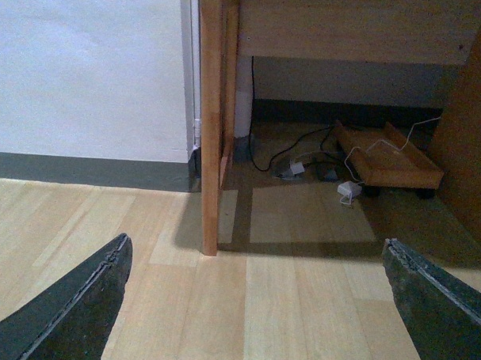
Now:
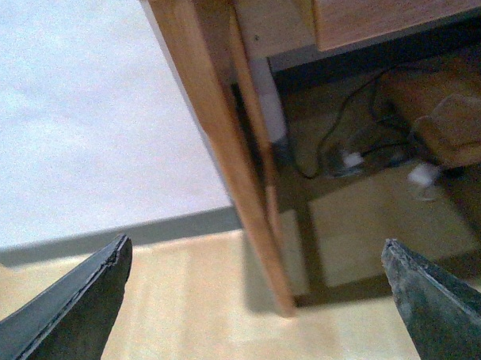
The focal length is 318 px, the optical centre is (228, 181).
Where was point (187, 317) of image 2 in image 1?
hidden
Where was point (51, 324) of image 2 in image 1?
on the gripper
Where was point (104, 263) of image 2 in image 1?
on the gripper
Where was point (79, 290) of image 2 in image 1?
on the gripper
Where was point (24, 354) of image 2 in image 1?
on the gripper
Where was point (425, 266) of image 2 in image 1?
on the gripper
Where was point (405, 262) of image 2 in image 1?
on the gripper
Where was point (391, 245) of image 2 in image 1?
on the gripper
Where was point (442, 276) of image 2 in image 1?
on the gripper
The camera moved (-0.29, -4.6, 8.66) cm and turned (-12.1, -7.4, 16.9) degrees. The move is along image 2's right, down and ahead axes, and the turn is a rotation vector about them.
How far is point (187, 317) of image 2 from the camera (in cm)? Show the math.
In image 1: hidden, so can't triangulate
Depth by eye ≈ 82.7 cm
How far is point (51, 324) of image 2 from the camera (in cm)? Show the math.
In image 1: it moves with the camera, so can't triangulate
Depth by eye ≈ 6.2 cm
